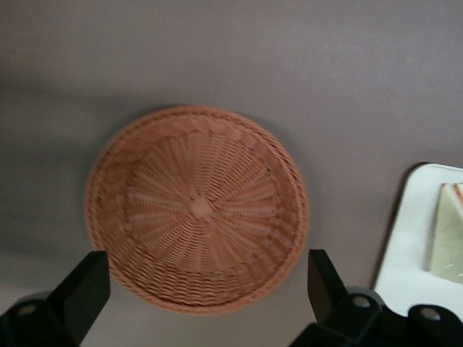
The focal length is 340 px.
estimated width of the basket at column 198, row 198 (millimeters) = 289
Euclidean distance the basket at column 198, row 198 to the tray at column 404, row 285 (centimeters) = 35.1
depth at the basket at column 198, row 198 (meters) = 0.485
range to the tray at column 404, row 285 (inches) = 20.9
